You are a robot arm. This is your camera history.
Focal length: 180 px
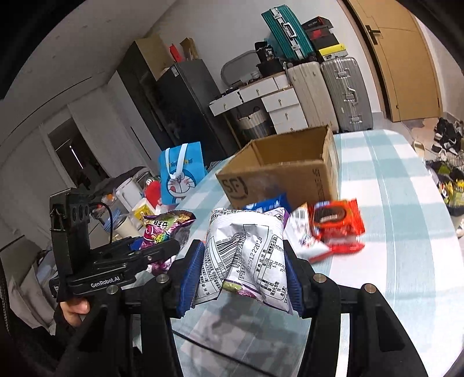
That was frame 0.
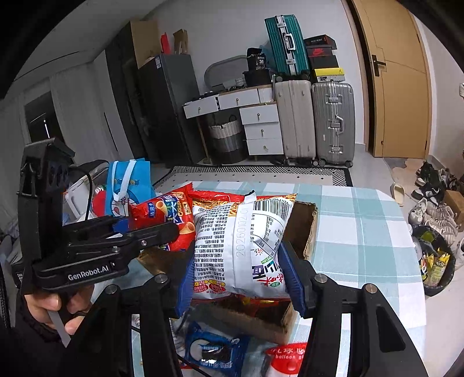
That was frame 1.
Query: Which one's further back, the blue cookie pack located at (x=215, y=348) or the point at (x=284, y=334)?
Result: blue cookie pack located at (x=215, y=348)
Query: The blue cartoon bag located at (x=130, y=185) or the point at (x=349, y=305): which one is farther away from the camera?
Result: blue cartoon bag located at (x=130, y=185)
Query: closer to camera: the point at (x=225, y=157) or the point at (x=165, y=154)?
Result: point at (x=225, y=157)
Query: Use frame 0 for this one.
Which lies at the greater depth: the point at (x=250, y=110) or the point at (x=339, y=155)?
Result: point at (x=250, y=110)
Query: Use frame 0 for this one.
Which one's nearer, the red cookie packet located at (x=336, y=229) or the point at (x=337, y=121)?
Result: red cookie packet located at (x=336, y=229)
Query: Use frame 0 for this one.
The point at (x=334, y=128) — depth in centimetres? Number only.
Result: 156
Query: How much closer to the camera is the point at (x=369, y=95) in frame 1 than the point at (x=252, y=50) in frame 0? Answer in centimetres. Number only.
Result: 24
